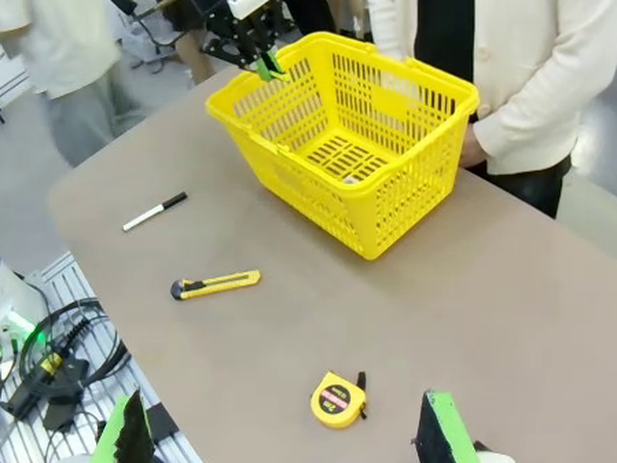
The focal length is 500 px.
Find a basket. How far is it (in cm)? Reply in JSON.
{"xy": [355, 139], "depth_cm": 88.3}
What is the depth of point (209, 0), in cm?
52.1
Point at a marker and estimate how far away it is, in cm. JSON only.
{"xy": [165, 205], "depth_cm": 91.2}
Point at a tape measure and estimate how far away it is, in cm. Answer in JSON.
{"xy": [337, 400], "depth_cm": 57.4}
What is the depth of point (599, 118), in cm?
199.0
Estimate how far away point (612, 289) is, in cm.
57.6
